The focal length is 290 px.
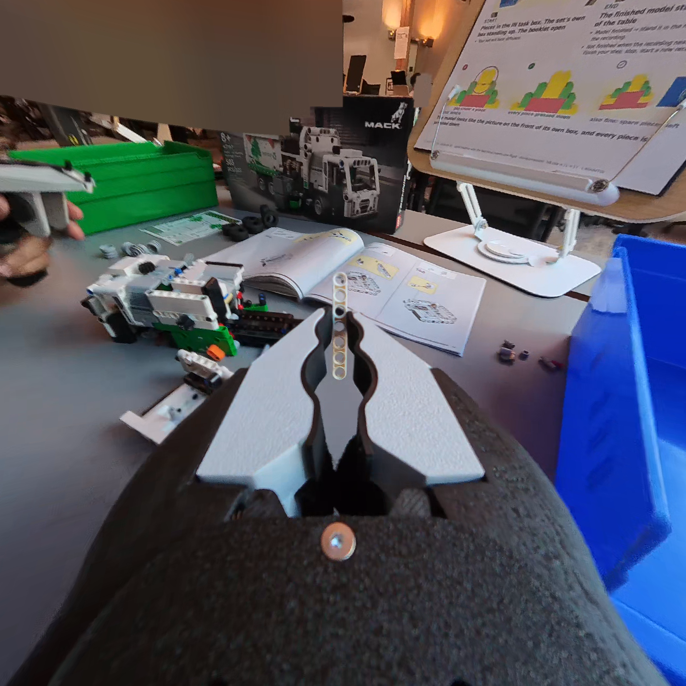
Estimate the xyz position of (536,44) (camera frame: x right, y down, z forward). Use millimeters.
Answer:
(217, -333, 322)

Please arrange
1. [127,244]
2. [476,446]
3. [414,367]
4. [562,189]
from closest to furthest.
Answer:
[476,446] < [414,367] < [562,189] < [127,244]

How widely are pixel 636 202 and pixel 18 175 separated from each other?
54.3 cm

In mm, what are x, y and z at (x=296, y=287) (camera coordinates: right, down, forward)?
(-55, -66, 340)

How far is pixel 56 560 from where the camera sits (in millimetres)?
155

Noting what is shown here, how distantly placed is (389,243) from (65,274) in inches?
18.65

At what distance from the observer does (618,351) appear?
0.161 meters

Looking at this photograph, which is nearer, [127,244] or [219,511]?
[219,511]

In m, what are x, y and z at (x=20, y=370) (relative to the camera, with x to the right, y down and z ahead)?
(-0.289, 0.025, 0.257)

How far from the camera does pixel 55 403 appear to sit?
0.231 meters

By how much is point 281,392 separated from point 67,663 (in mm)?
58

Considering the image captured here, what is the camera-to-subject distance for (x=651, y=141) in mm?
258

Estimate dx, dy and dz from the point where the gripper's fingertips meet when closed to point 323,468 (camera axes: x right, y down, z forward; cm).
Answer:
(-1.3, 10.1, 4.4)

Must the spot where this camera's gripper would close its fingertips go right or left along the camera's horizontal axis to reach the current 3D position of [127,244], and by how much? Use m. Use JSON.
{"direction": "left", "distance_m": 0.319}

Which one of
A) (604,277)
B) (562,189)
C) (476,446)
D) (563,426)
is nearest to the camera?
(476,446)

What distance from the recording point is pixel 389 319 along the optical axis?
323 mm

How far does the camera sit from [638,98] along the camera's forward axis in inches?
10.46

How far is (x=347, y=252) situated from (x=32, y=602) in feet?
1.361

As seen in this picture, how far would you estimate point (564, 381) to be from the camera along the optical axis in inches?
10.30

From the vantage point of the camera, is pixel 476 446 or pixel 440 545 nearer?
pixel 440 545

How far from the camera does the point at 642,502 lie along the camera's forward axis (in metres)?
0.093

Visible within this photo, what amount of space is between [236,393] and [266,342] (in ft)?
0.661

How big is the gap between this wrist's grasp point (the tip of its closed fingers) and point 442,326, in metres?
0.198

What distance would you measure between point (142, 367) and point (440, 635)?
11.75 inches

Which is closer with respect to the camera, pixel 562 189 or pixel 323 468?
pixel 323 468

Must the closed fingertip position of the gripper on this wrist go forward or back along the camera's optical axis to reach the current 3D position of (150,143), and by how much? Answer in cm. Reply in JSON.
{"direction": "forward", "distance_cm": 49.1}

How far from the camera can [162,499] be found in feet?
0.196
